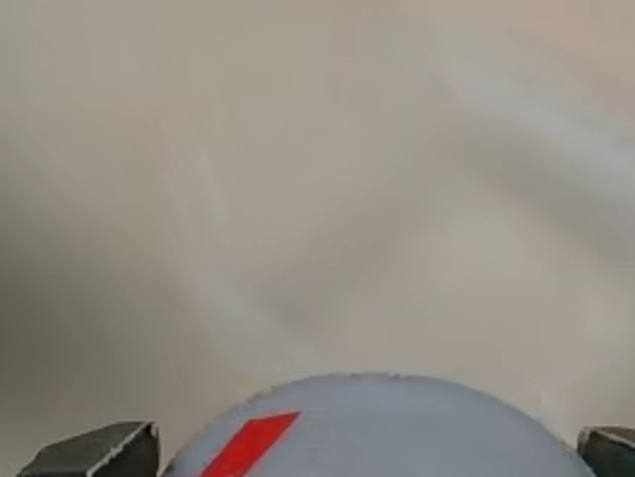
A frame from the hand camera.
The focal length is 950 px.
Quick one: depth of the surface at (99,444)? Answer: Approx. 8.9 cm
Report the depth value at the surface at (361,475). Answer: Approx. 9.0 cm
What is the distance between the camera and the surface at (179,466)? Answer: Approx. 9.4 cm
what depth is the surface at (369,425) at Answer: Approx. 9.6 cm
From the surface at (179,466), how far is the surface at (99,444)? Answer: Approx. 0.9 cm
How far would I have to move to get from the surface at (361,475) to the surface at (369,425) in a straight line? Answer: Approx. 0.8 cm
